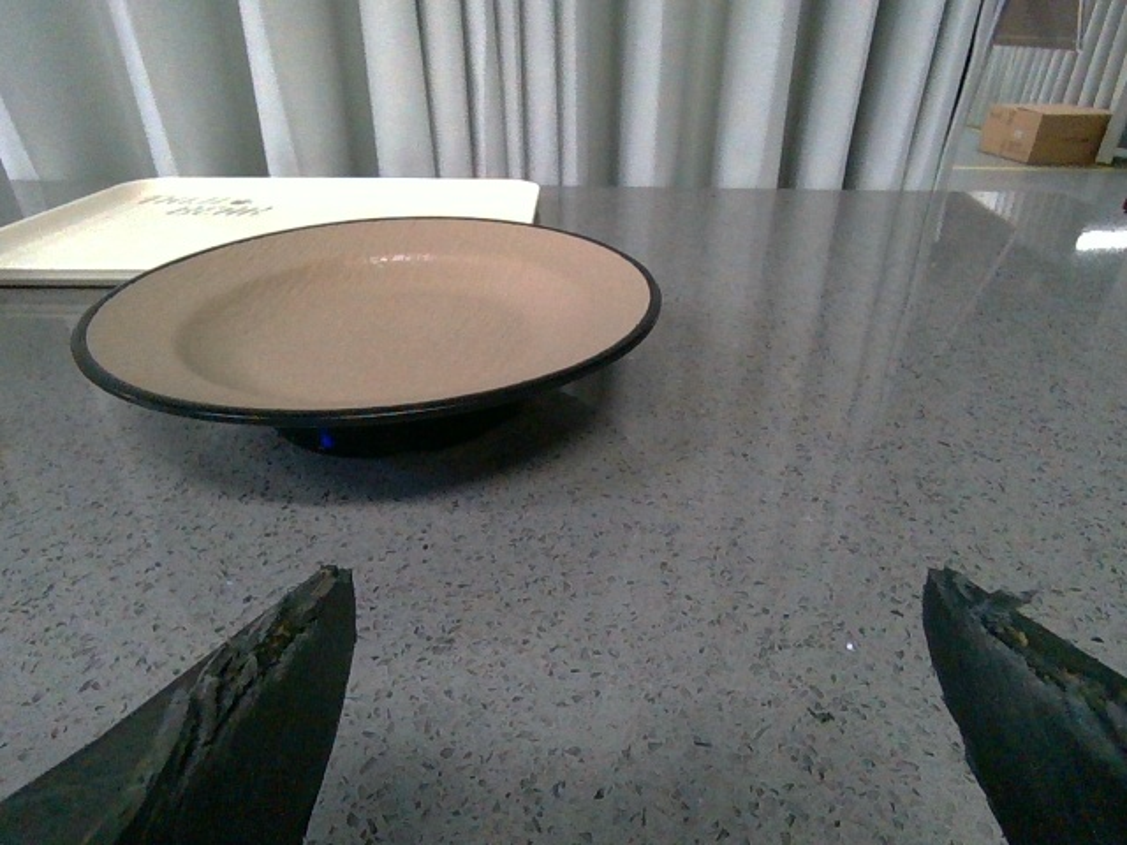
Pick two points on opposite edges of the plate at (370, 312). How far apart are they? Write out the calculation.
True size ≈ 19.8 cm
Edges: (77, 361), (658, 316)
Apparent size = √((658 - 77)² + (361 - 316)²) = 583 px
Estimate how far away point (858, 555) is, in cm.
21.9
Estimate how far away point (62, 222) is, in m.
0.570
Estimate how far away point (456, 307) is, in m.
0.343
